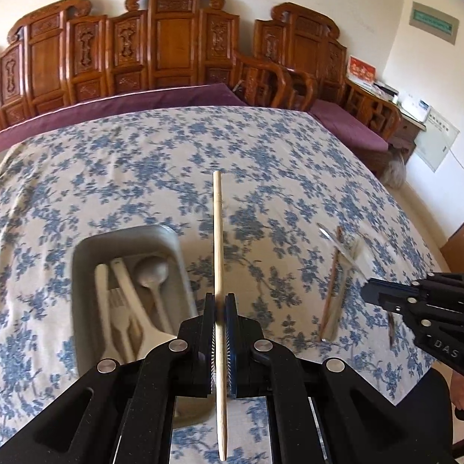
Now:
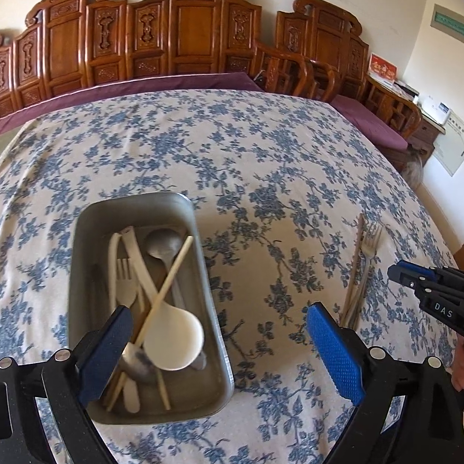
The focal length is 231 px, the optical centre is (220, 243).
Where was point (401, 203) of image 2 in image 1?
[380, 210]
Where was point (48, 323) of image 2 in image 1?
[53, 349]
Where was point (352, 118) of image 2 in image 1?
[331, 124]
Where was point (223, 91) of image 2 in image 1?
[202, 108]
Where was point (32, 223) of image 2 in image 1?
[27, 253]
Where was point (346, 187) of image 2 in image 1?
[323, 200]
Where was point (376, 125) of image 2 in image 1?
[356, 128]
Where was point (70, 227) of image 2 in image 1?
[65, 258]
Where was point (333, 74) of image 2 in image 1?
[311, 82]
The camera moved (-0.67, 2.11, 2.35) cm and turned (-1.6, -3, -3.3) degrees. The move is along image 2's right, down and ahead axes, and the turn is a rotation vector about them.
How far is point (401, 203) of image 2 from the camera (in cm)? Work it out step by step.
In image 1: (380, 210)
Lens distortion: too large to triangulate
Depth ≈ 37.3 cm
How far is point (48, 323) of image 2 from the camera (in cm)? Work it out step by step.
In image 1: (53, 349)
Lens distortion: too large to triangulate
Depth ≈ 18.8 cm
